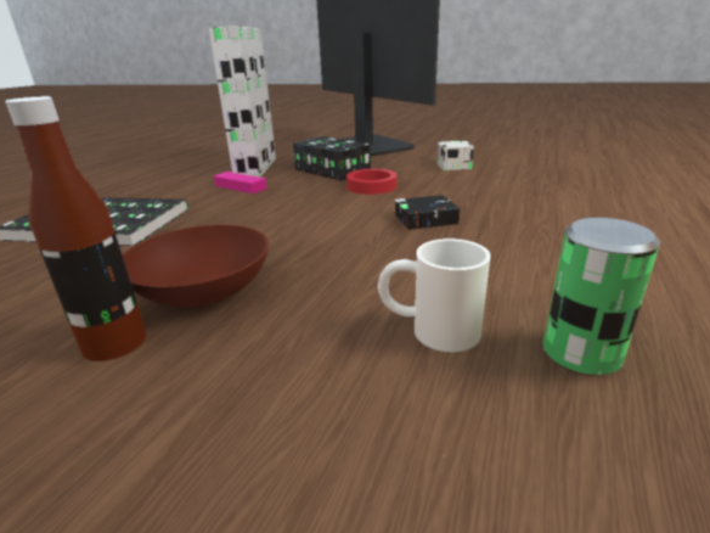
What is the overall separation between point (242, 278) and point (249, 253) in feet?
0.325

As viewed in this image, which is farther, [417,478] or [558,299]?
[558,299]

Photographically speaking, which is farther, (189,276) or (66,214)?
(189,276)

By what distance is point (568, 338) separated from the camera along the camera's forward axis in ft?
1.215

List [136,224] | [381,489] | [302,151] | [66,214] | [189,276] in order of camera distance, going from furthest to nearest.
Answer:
[302,151], [136,224], [189,276], [66,214], [381,489]

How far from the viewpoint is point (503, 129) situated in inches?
55.03

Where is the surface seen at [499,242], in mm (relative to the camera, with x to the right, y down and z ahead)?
(205, -34, 630)

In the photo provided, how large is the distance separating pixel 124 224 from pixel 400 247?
1.429 feet

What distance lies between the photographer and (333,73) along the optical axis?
4.296 ft

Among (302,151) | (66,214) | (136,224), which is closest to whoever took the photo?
(66,214)

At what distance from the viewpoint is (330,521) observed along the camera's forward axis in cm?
27.0

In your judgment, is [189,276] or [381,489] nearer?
[381,489]

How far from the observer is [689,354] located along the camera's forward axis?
0.398 meters

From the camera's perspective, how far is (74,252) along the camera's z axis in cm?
37.1

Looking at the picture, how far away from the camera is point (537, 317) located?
46.0 cm

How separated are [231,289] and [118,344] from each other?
119mm

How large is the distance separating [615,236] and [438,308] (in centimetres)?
15.0

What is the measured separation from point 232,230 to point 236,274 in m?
0.139

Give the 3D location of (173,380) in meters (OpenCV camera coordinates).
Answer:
(-0.162, 0.101, 0.392)

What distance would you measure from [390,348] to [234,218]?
0.447 meters

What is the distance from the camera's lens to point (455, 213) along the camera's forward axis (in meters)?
0.689

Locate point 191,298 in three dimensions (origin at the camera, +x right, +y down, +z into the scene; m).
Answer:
(-0.169, 0.033, 0.456)

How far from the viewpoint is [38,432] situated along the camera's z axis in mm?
343
